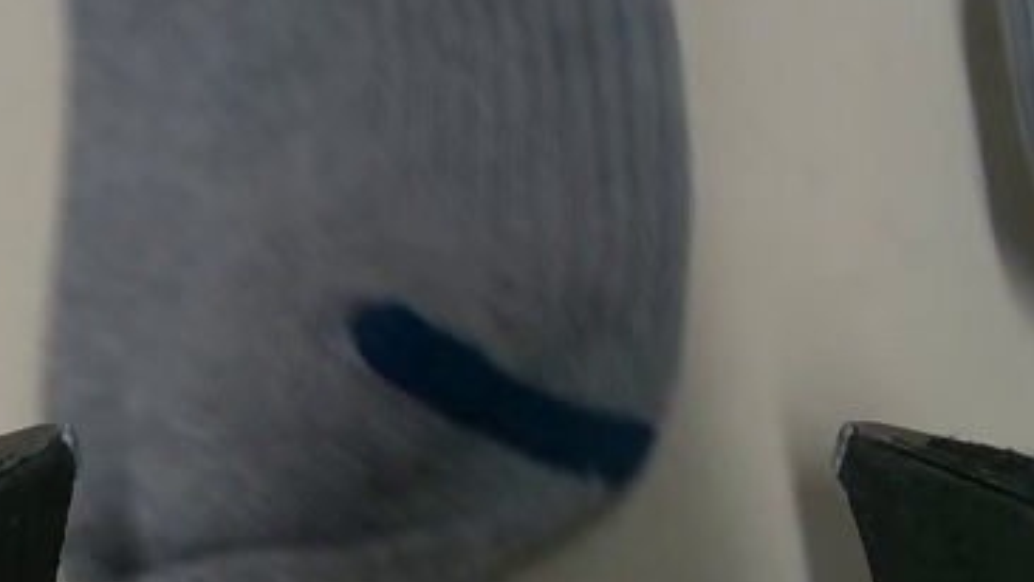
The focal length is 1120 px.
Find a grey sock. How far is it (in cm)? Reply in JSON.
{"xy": [377, 170], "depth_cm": 11.8}
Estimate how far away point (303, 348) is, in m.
0.115
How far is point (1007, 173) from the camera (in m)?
0.112
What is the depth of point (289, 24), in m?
0.128
